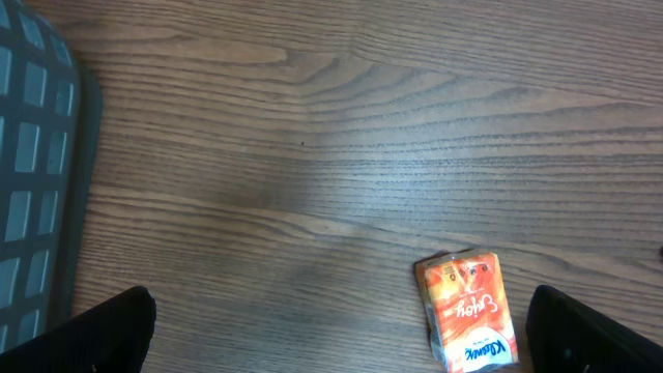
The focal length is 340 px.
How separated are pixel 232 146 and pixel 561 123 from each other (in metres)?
0.252

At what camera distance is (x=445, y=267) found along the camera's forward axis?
22.7 cm

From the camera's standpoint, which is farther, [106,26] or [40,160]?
[106,26]

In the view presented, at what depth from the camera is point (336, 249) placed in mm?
251

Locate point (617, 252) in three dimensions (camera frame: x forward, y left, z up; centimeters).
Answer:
(25.4, -21.7, -4.9)

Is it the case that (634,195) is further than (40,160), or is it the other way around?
(634,195)

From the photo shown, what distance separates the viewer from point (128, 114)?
0.252m

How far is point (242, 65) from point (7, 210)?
16.6cm

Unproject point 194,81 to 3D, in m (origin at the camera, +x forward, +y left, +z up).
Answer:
(0.253, 0.105, 0.081)

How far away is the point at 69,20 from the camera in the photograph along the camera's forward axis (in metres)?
0.253

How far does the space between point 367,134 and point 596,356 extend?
202mm

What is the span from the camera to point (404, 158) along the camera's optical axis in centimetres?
25.4

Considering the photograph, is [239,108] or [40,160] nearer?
[40,160]

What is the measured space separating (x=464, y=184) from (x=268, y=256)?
0.156 metres

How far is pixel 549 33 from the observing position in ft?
0.844

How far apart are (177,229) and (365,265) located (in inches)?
5.61

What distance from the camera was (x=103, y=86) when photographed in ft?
0.828

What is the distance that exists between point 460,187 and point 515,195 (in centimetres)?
4.3

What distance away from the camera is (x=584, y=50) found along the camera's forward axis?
257 millimetres

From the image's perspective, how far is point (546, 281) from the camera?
25.3cm

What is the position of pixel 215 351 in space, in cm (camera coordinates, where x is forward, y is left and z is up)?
(24.9, 8.7, -12.2)
